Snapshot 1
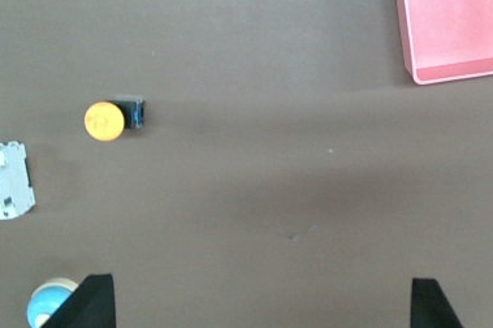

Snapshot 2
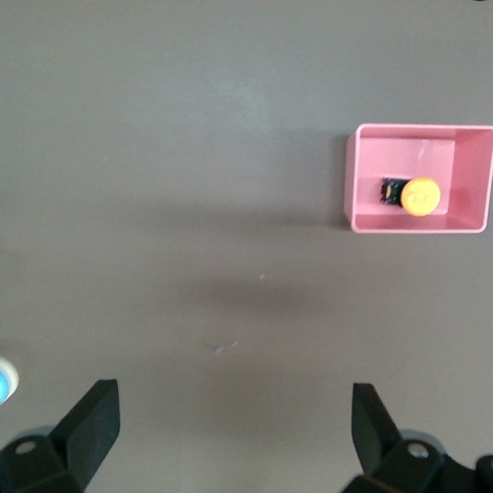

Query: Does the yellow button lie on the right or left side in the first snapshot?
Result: Left.
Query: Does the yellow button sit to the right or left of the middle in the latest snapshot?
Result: Right.
